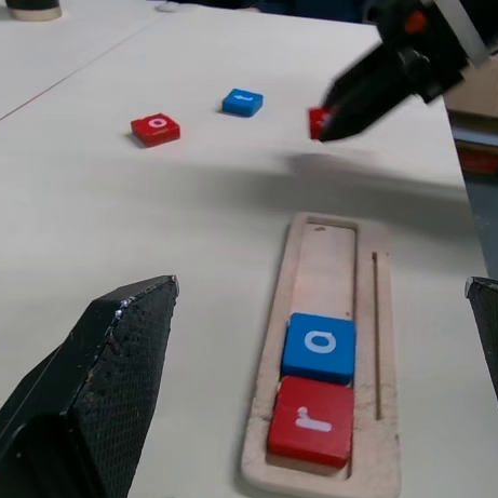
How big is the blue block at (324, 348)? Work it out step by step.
True size ≈ 3.1 cm
Edge pixels: (285, 343), (354, 353)
Size in pixels = √((354 - 285)² + (353 - 343)²) = 70 px
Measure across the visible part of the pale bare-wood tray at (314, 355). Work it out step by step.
True size ≈ 6.1 cm
Edge pixels: (263, 348), (395, 368)
Size in pixels = √((395 - 263)² + (368 - 348)²) = 134 px
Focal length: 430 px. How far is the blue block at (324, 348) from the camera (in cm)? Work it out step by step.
Distance from the camera = focal length · true size / size in pixels = 430 · 3.1 / 70 = 19.0 cm
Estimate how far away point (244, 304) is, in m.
0.22
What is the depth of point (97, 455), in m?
0.06
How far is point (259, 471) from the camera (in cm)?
15.8
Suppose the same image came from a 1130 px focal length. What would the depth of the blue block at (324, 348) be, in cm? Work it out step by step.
Distance from the camera = focal length · true size / size in pixels = 1130 · 3.1 / 70 = 50.0 cm
